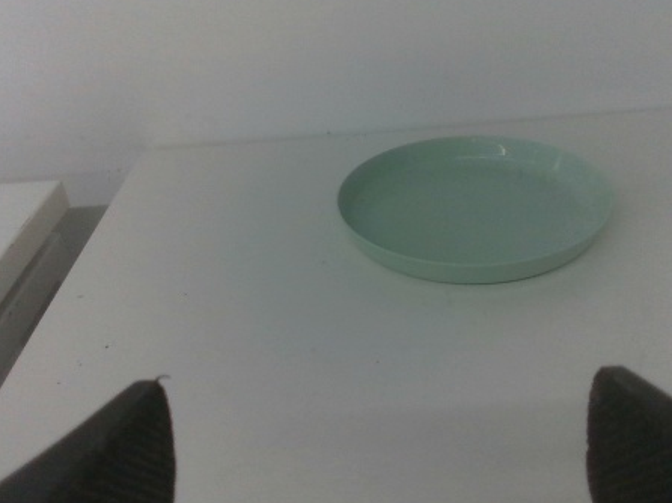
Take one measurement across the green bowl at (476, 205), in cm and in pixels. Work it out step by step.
Actual size ≈ 18.1 cm
Opposite edges: (339, 210), (610, 210)
Size in the image = 610 - 339 = 271 px
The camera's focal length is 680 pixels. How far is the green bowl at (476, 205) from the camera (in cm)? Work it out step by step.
Distance = focal length * actual size / size in the image = 680 * 18.1 / 271 = 45.4 cm
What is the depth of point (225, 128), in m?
0.621
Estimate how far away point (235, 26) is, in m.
0.571
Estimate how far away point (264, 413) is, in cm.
33.0
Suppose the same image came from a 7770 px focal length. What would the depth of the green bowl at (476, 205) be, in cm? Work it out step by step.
Distance = focal length * actual size / size in the image = 7770 * 18.1 / 271 = 519.0 cm
